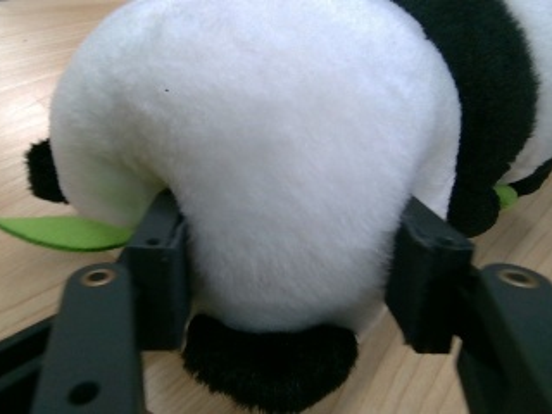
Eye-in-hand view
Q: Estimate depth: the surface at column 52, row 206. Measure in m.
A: 0.166 m
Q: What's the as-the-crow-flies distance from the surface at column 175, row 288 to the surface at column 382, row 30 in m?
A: 0.069 m
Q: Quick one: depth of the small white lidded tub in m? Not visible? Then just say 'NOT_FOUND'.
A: NOT_FOUND
